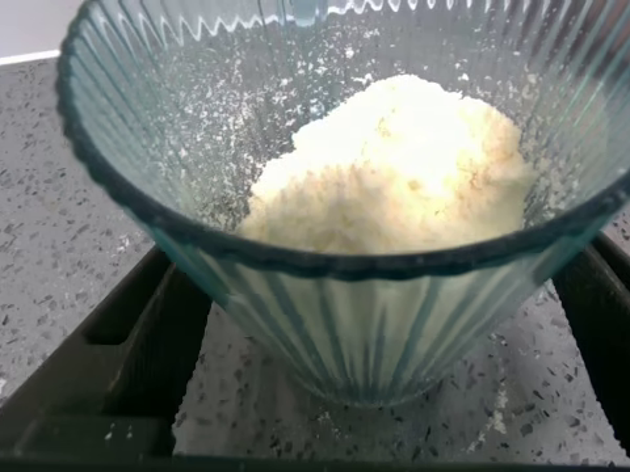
Is point (129, 432) less than 100 mm away from where the picture was taken? (Y/N)
Answer:
Y.
Is point (290, 422) less than 200 mm away from where the picture was taken? (Y/N)
Answer:
Y.
Is point (175, 306) less than 200 mm away from where the picture was taken? (Y/N)
Answer:
Y.
